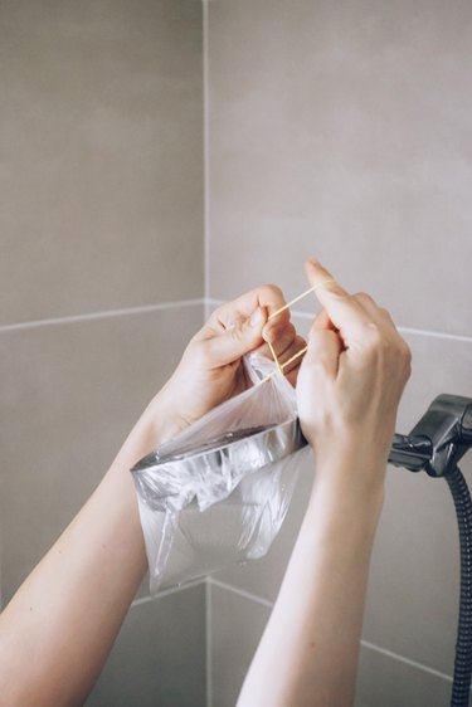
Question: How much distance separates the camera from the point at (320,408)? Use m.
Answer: 1.27

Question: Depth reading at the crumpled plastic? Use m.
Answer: 1.29

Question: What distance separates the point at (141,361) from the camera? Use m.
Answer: 1.80

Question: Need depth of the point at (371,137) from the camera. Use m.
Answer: 1.62

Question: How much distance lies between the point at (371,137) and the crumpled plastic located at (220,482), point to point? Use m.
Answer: 0.51

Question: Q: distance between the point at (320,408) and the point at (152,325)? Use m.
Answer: 0.57

